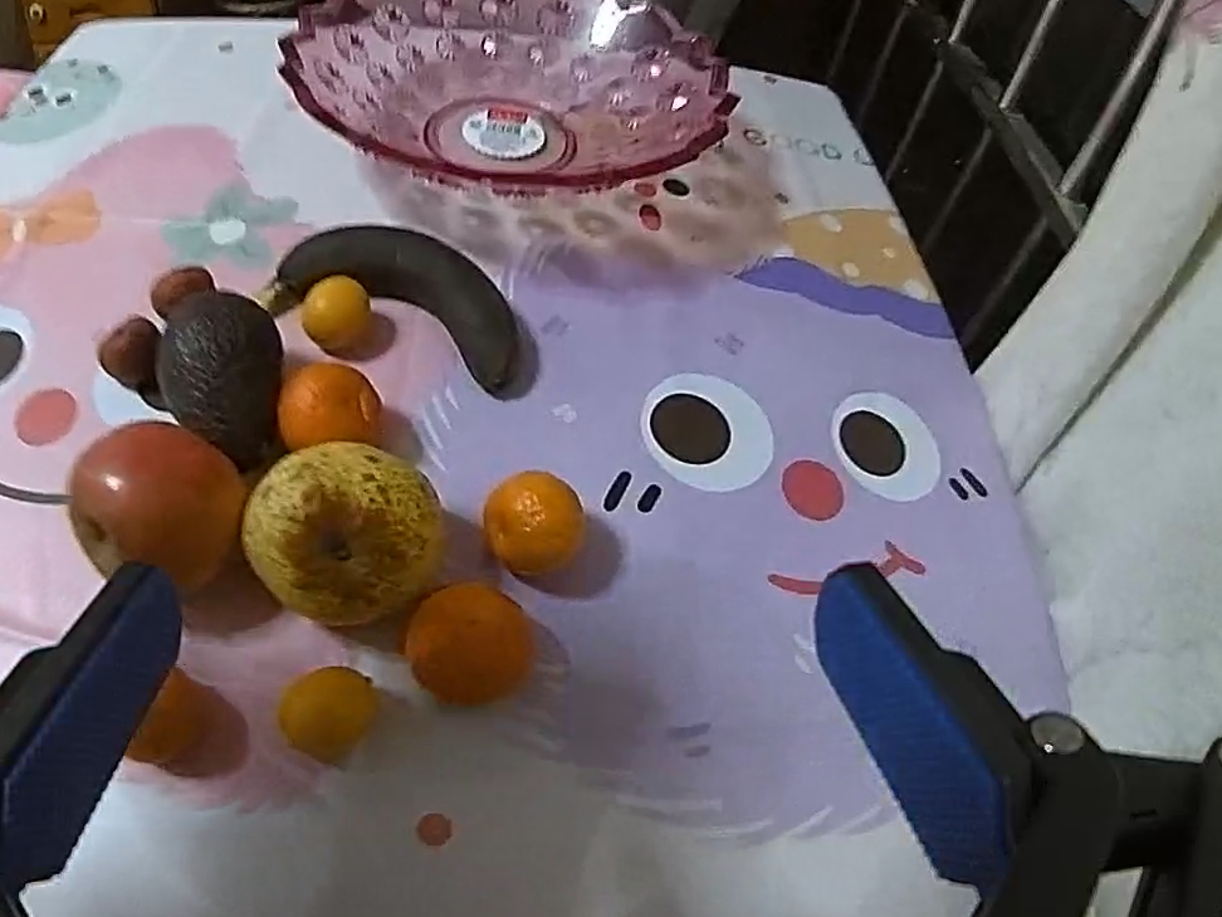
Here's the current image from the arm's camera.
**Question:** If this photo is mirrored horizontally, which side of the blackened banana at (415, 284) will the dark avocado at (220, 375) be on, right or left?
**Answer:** right

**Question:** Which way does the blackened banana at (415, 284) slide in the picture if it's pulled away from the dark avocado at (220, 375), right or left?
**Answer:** right

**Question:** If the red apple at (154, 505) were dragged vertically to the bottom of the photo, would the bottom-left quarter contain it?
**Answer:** yes

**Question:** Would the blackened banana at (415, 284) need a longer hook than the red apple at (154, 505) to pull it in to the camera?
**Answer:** yes

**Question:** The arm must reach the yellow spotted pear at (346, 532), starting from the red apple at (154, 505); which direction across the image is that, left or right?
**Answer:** right

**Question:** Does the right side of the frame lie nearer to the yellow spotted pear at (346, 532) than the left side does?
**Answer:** no

